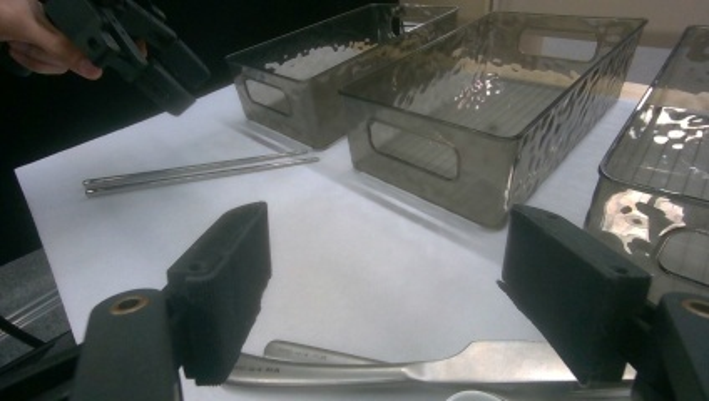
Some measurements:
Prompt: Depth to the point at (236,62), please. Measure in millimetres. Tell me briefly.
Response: The camera depth at the point at (236,62) is 405 mm.

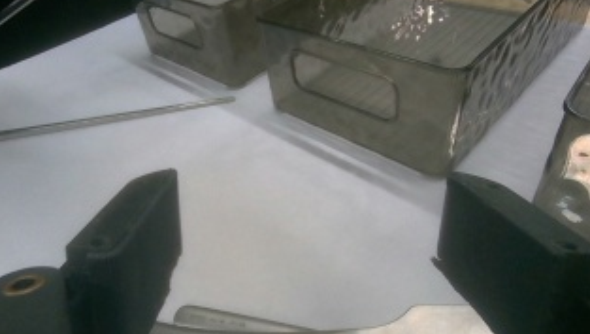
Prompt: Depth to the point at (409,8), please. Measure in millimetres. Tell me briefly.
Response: The camera depth at the point at (409,8) is 436 mm.

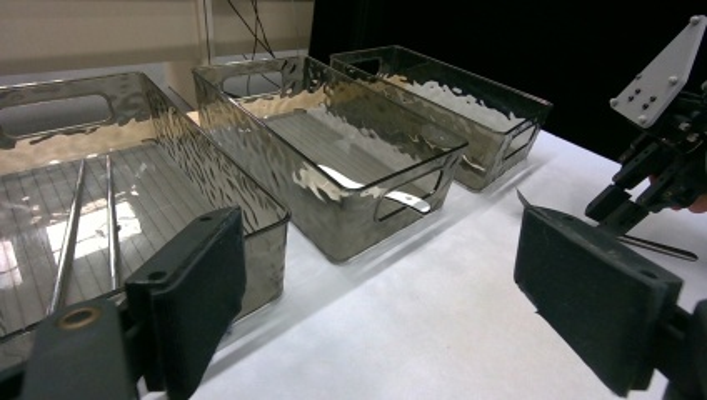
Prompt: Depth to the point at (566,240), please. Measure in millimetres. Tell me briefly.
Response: The camera depth at the point at (566,240) is 80 mm.

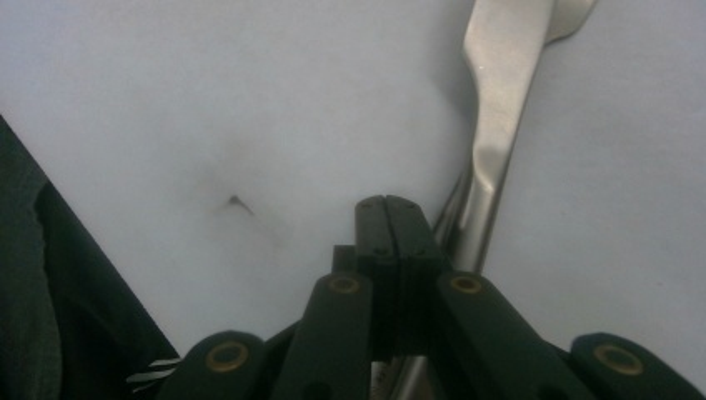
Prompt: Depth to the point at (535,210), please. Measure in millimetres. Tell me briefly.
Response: The camera depth at the point at (535,210) is 109 mm.

